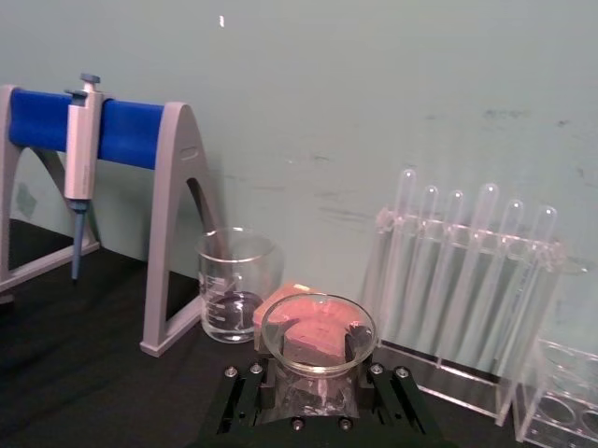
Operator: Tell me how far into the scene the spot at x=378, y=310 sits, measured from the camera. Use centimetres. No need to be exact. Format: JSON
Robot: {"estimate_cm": 45}
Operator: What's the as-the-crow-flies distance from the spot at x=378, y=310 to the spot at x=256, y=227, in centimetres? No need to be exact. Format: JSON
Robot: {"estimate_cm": 19}
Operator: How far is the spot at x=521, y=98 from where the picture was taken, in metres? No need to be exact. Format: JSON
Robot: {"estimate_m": 0.32}
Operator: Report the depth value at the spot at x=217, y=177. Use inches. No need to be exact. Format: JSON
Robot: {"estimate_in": 19}
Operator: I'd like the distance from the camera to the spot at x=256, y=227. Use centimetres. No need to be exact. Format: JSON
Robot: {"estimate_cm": 49}
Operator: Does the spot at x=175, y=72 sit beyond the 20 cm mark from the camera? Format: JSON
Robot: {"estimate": true}
